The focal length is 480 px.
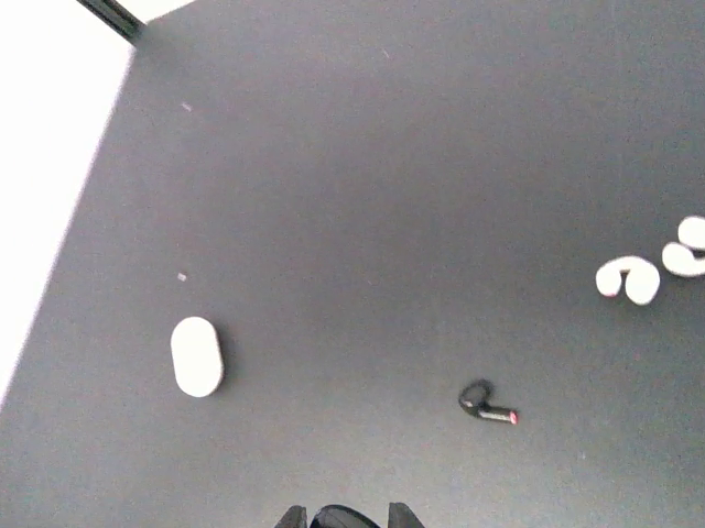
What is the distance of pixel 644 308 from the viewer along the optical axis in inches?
9.98

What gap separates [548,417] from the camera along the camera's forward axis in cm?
25.9

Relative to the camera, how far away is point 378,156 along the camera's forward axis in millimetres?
385

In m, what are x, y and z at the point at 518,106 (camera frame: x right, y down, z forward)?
(0.115, -0.110, 0.335)

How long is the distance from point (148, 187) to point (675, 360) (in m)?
0.530

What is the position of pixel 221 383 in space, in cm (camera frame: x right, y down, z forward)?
(-10.8, 9.9, 39.0)

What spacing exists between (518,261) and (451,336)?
0.062 m

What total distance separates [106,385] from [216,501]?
0.196m

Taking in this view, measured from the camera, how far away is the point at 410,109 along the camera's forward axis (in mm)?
384

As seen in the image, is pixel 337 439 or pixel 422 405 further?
pixel 337 439

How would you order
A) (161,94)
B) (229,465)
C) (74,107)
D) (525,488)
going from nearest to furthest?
(525,488) < (229,465) < (161,94) < (74,107)

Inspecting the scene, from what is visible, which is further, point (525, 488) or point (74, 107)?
point (74, 107)

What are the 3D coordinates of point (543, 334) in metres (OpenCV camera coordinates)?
(0.109, 0.041, 0.275)

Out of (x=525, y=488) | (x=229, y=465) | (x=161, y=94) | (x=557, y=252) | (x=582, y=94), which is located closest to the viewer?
(x=525, y=488)

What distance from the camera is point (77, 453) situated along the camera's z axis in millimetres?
459

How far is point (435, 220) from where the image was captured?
33.7 cm

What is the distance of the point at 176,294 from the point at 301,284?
153mm

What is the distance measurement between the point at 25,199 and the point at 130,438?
1.402 feet

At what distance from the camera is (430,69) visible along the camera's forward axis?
38.8 cm

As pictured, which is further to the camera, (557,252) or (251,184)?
(251,184)

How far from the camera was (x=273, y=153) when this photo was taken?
455 mm

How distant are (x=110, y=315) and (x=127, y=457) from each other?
6.26 inches

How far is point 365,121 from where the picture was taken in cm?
40.5
